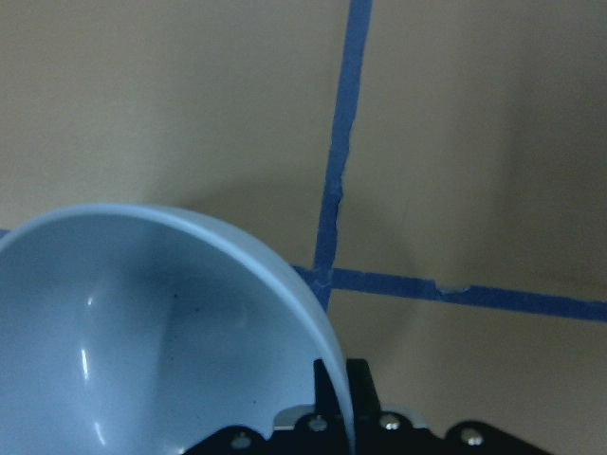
1. What distance is the spot at pixel column 579, row 81 from the camera at, in m?
0.200 meters
2. how far is it the spot at pixel column 69, row 228 to the blue bowl at column 141, row 332
Measure in m.
0.055 meters
3. Report the depth value at the blue bowl at column 141, row 332. Measure in m.
0.181 meters
4. Does the camera see the spot at pixel column 285, row 396 from a shorter distance than the spot at pixel column 235, row 432?
no
5. Compute the depth of the spot at pixel column 438, row 66 in camera coordinates. Measure in m.
0.200 meters
6. What's the distance to the spot at pixel column 558, row 125 from the camera position, in m?
0.202 meters
